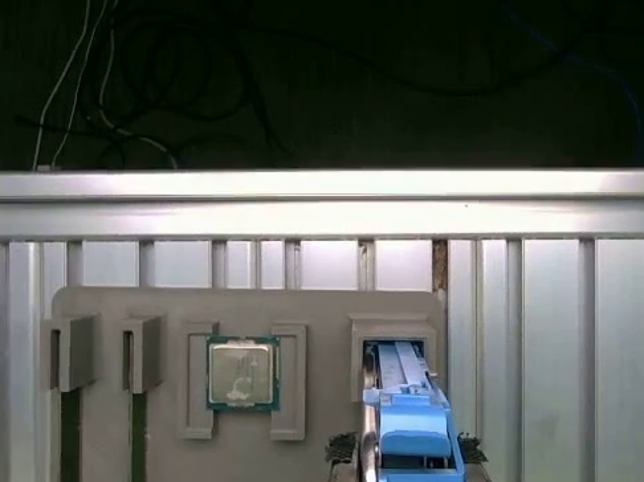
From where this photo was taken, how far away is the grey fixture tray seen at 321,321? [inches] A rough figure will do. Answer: The camera sees the grey fixture tray seen at 321,321 at a depth of 11 inches.
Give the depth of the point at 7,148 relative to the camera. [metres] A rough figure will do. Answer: Along the camera's viewing axis, the point at 7,148 is 1.18 metres out.
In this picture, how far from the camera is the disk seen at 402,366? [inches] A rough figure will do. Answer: The range from the camera to the disk seen at 402,366 is 8 inches.
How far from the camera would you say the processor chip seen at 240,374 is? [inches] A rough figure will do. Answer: From the lens, the processor chip seen at 240,374 is about 10 inches away.
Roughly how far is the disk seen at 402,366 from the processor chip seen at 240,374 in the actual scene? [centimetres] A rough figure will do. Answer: The processor chip seen at 240,374 lies at a distance from the disk seen at 402,366 of about 10 centimetres.
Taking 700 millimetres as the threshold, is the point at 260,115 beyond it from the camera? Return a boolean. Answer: true
